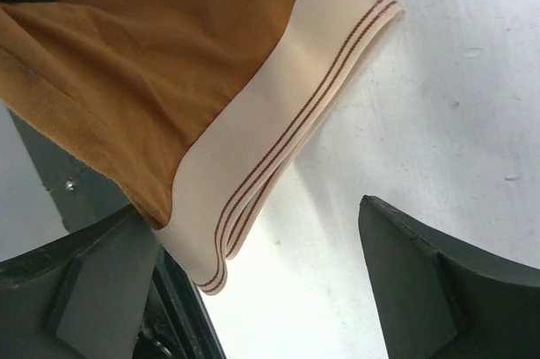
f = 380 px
In this image, how far are the gripper's fingertips from the fabric located at [177, 70]?
=> approx 2.6 inches
